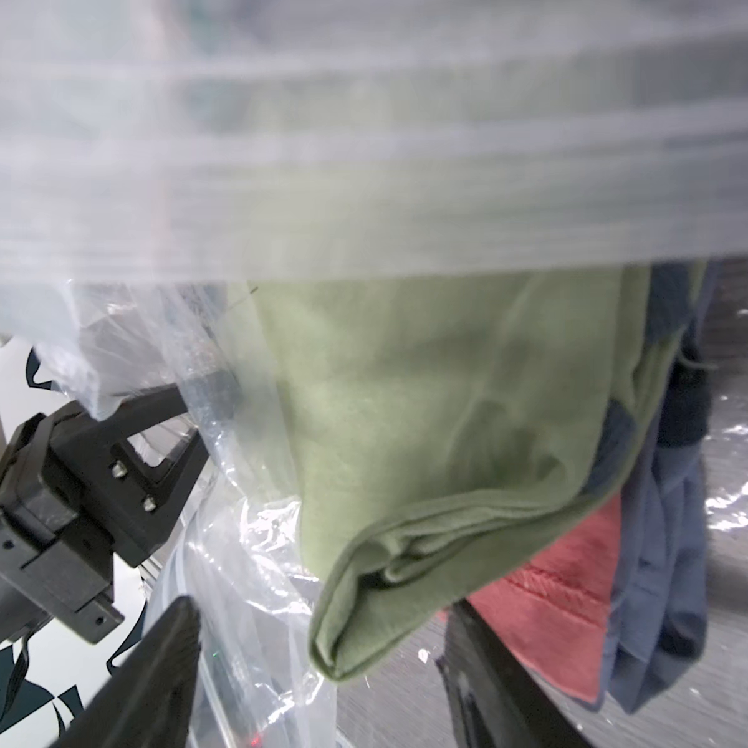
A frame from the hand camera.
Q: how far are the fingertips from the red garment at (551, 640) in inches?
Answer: My estimate: 2.6 inches.
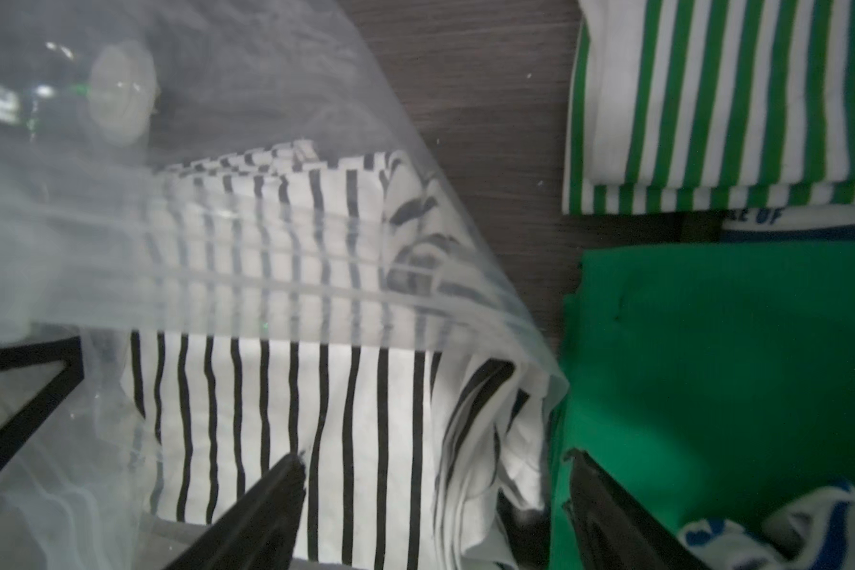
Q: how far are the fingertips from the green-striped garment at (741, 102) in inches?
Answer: My estimate: 5.5 inches.
